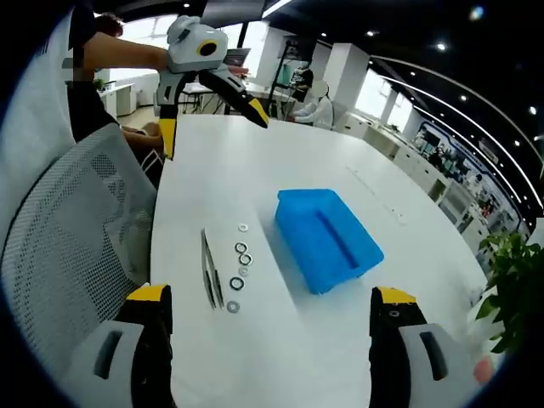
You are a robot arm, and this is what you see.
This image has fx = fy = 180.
<question>Which is the more faraway one, the container located at (328, 237) or the point at (274, 109)?</question>
<answer>The point at (274, 109)</answer>
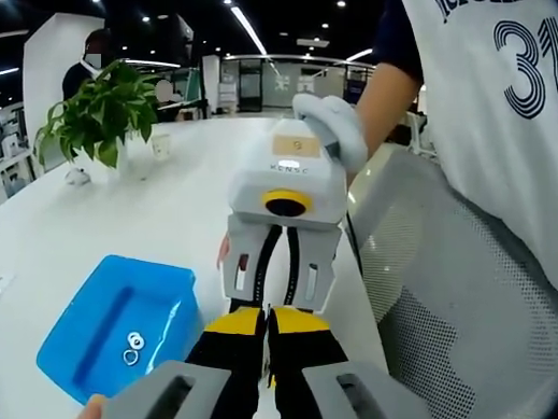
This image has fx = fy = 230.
<question>Which is the more faraway one, the point at (90, 210) or the tan label located at (296, 145)?</question>
<answer>The point at (90, 210)</answer>
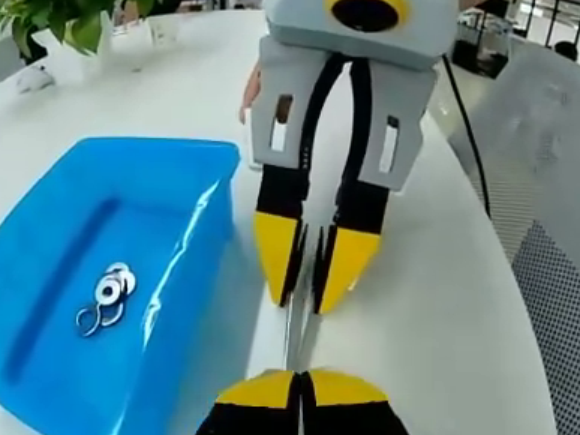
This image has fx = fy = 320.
<question>Which is the more faraway one, the point at (309, 128) or the point at (179, 176)?</question>
<answer>The point at (179, 176)</answer>
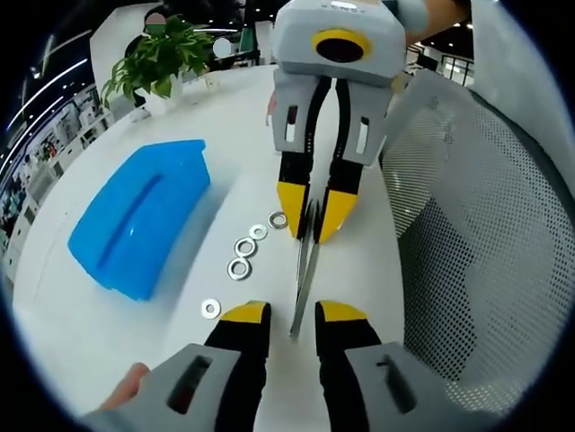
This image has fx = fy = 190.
<question>Which is the more faraway one, the point at (304, 83) or the point at (214, 290)?</question>
<answer>The point at (214, 290)</answer>
